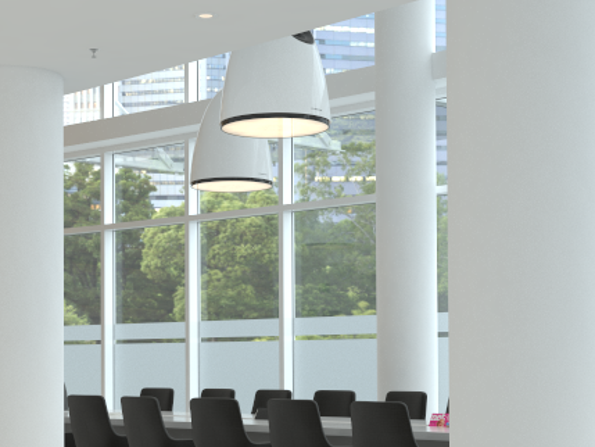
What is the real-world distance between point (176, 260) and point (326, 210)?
2551 millimetres

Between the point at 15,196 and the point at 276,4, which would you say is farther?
the point at 15,196

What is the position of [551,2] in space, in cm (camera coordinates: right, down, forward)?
(99, -86, 503)

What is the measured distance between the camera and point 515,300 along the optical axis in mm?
4909

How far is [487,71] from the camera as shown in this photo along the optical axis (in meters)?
5.06

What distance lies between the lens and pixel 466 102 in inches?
202

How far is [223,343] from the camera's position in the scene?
52.4 feet

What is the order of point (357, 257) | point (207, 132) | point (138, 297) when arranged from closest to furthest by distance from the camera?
1. point (207, 132)
2. point (357, 257)
3. point (138, 297)

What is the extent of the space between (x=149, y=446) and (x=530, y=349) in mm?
5537

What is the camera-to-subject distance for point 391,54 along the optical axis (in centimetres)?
1356

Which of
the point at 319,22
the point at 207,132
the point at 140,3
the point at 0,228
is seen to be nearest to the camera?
the point at 140,3

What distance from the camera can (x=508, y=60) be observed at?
5021 mm

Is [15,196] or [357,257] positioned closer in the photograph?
[15,196]

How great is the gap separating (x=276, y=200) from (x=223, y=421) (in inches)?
260

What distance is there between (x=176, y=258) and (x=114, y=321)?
4.73 ft

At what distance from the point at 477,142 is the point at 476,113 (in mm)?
118

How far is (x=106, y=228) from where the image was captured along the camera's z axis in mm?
17213

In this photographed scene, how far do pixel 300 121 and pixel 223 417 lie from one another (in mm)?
2340

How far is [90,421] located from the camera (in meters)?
10.3

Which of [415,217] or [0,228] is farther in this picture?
[415,217]

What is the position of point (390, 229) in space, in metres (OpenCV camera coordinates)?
(0.99, 0.08, 13.36)

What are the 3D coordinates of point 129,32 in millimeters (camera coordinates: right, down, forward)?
(-949, -1070, 7016)

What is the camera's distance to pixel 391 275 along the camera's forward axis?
43.6ft
